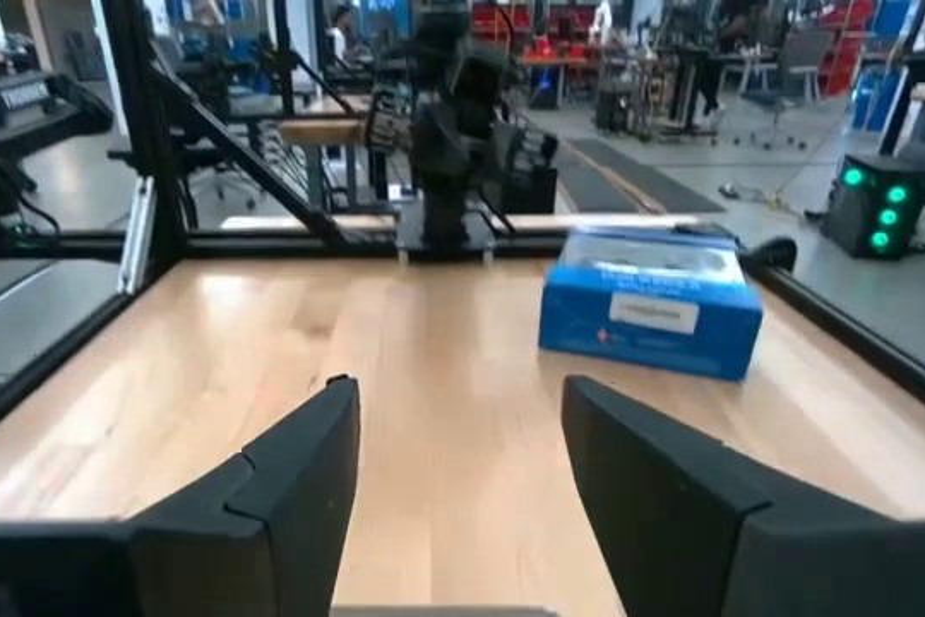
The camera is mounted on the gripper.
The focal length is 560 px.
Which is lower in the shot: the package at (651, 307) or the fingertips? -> the fingertips
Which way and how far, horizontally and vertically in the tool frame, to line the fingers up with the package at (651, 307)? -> right 17.9 cm; down 10.1 cm
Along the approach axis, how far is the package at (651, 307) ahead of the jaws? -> roughly 32.8 cm
